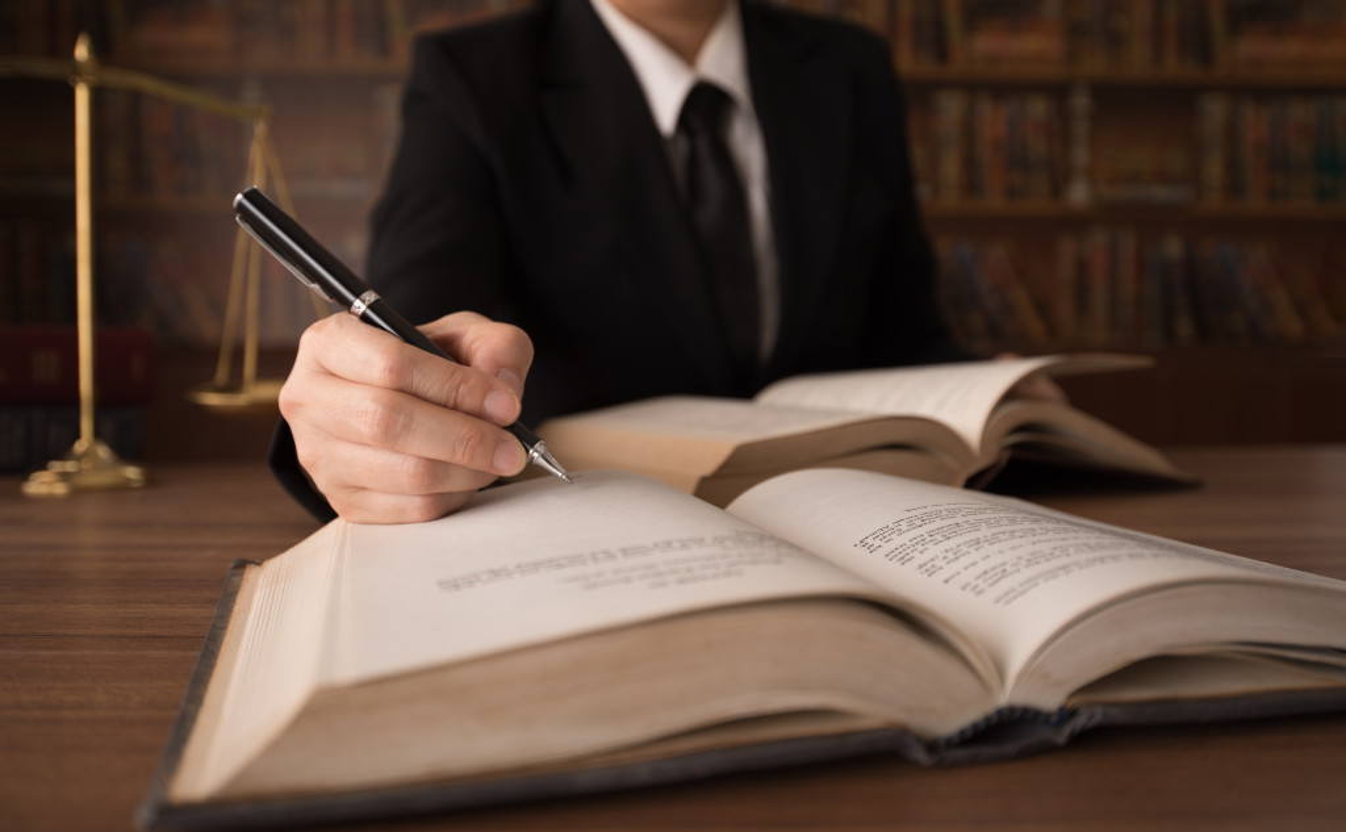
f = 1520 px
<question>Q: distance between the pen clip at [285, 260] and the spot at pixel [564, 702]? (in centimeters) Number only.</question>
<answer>20.3</answer>
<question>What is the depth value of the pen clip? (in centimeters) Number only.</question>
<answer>44.8</answer>
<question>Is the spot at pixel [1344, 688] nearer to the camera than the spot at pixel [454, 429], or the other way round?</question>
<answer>spot at pixel [1344, 688]</answer>
